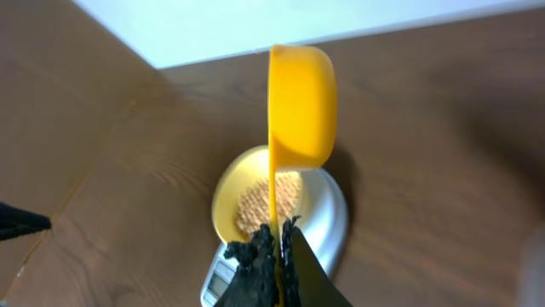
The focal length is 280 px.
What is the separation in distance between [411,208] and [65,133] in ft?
3.07

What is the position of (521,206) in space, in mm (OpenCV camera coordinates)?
(220, 48, 239)

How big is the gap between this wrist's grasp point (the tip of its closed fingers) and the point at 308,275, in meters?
0.03

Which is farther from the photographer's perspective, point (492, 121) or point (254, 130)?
point (254, 130)

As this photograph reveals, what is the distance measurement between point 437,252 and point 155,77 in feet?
3.13

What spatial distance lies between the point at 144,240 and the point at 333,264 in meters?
0.39

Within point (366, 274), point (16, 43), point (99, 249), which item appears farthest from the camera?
point (16, 43)

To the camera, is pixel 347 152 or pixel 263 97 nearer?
pixel 347 152

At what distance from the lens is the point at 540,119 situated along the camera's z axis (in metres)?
0.26

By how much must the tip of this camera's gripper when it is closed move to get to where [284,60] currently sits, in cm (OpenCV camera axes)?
(0.7, -7.4, 2.3)

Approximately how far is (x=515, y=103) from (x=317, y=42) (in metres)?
0.33

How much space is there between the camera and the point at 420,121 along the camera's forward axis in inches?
13.00

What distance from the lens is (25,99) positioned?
749 mm

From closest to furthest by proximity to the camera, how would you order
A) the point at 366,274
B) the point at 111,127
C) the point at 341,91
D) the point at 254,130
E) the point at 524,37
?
the point at 366,274, the point at 524,37, the point at 341,91, the point at 254,130, the point at 111,127

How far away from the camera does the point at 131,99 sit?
93.9 cm

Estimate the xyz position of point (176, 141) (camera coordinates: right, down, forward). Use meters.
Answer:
(-0.217, -0.026, 0.644)

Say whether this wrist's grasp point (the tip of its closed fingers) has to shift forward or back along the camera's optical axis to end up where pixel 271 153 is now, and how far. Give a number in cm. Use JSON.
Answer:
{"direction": "forward", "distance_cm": 1.9}

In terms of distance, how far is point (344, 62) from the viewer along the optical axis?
0.46m

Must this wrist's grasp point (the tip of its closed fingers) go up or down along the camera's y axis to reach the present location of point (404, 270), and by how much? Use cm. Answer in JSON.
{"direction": "down", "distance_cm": 8.0}

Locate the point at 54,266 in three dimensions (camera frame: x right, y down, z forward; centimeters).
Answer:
(-53.8, 28.5, 68.2)

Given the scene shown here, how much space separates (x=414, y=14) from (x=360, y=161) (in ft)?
0.78

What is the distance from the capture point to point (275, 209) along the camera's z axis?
0.10m

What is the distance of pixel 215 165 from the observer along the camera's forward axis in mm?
513

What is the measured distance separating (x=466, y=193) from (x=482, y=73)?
0.491 feet

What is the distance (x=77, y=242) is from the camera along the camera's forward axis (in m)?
0.68

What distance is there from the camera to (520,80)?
0.29 m
